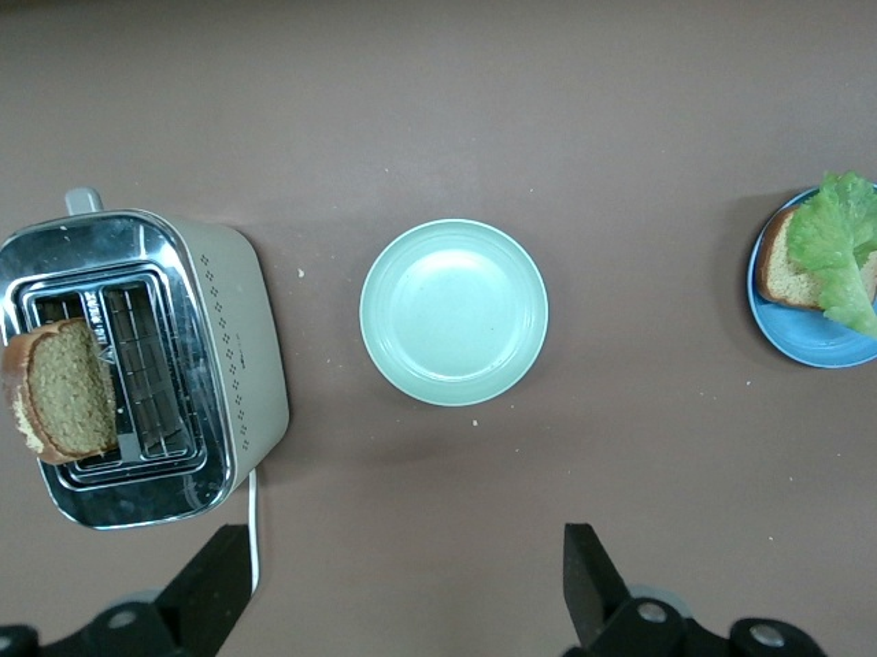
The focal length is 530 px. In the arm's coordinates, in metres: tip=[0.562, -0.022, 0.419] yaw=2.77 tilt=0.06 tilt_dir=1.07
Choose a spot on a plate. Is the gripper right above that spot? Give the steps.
Plate: at (455, 300)
Going straight down, the gripper lands at: (436, 332)
Offset right in the picture: about 0.021 m
Offset up in the picture: about 0.035 m
Picture right, in the arm's axes = (cos(yaw), sin(yaw)) = (cos(2.77), sin(2.77)) = (-0.932, 0.363)
Picture up, in the arm's axes = (-sin(yaw), cos(yaw)) = (-0.363, -0.932)
Move = offset right * picture right + offset up * picture up = 0.021 * (-0.932, 0.363) + 0.035 * (-0.363, -0.932) = (-0.032, -0.025) m
Target = tip + move = (0.562, -0.022) + (-0.032, -0.025) = (0.530, -0.047) m
Distance to move = sqrt((-0.032)^2 + (-0.025)^2) = 0.041 m
Lined up (within 0.02 m)? 0.041 >= 0.02, so no
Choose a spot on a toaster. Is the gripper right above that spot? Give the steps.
Toaster: at (169, 293)
Going straight down, the gripper lands at: (436, 332)
Offset right in the picture: about -0.198 m
Offset up in the picture: about 0.059 m
Picture right, in the arm's axes = (cos(yaw), sin(yaw)) = (cos(2.77), sin(2.77)) = (-0.932, 0.363)
Picture up, in the arm's axes = (-sin(yaw), cos(yaw)) = (-0.363, -0.932)
Move = offset right * picture right + offset up * picture up = -0.198 * (-0.932, 0.363) + 0.059 * (-0.363, -0.932) = (0.163, -0.127) m
Target = tip + move = (0.562, -0.022) + (0.163, -0.127) = (0.725, -0.149) m
Distance to move = sqrt(0.163^2 + (-0.127)^2) = 0.207 m
Lined up (within 0.02 m)? 0.207 >= 0.02, so no
